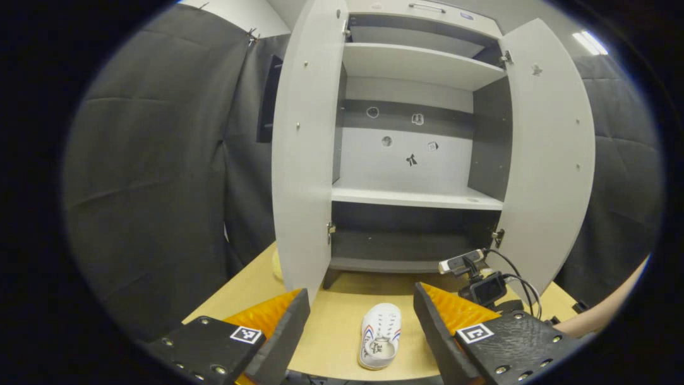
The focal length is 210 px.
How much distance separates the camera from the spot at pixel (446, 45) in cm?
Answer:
It's about 44.4 cm away.
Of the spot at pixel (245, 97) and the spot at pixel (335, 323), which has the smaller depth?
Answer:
The spot at pixel (335, 323).
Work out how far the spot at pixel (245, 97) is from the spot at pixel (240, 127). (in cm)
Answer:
Somewhere around 15.5 cm.
